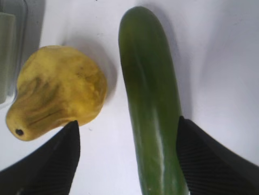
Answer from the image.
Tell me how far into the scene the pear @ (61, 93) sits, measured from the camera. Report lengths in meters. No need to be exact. 0.15m
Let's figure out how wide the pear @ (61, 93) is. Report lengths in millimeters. 68mm
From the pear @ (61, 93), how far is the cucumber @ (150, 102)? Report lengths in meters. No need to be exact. 0.07m
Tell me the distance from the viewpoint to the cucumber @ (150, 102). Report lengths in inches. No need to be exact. 6in
